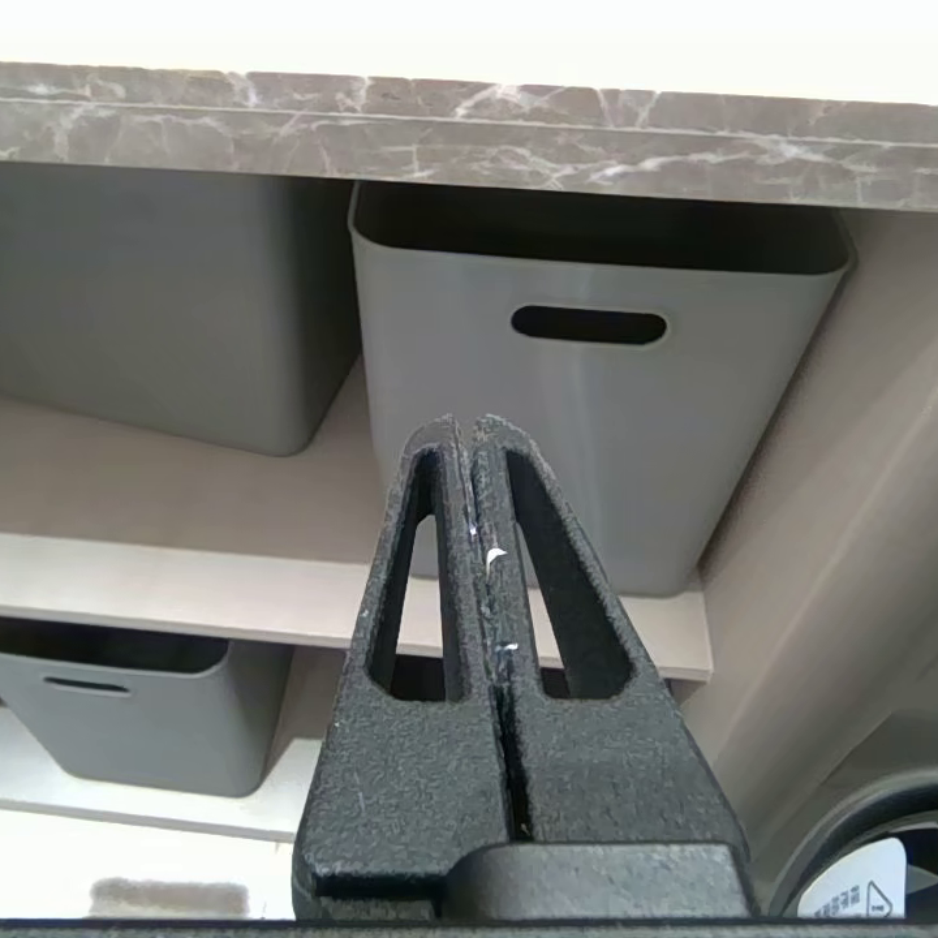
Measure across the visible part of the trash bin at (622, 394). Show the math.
Actual span ≈ 23.4 cm
Edges: (367, 380), (775, 403)
Span in pixels = sqrt((775 - 367)^2 + (403 - 380)^2) = 409 px
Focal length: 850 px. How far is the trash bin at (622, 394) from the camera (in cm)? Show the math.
Depth = focal length * actual span / span in pixels = 850 * 23.4 / 409 = 48.6 cm
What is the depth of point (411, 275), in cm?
43.7
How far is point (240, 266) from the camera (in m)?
0.59
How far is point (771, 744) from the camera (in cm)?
56.8
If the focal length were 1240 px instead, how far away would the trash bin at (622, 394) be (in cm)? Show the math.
Depth = focal length * actual span / span in pixels = 1240 * 23.4 / 409 = 70.9 cm
